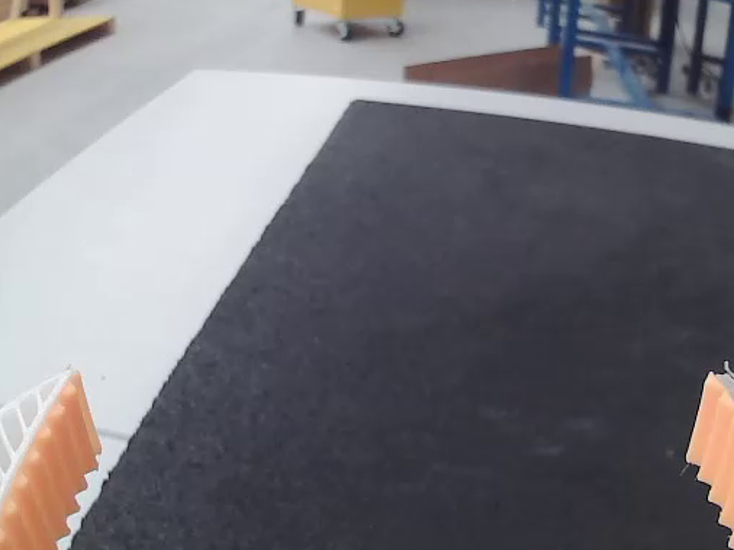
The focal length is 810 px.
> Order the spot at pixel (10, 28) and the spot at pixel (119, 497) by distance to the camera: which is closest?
The spot at pixel (119, 497).
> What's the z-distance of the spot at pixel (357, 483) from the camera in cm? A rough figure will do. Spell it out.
Thirty-eight centimetres.
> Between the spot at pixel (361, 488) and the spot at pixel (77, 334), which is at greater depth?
The spot at pixel (77, 334).
